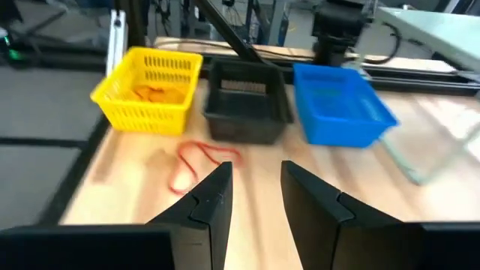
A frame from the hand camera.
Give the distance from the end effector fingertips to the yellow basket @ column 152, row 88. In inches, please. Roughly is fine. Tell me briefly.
approx 13 inches
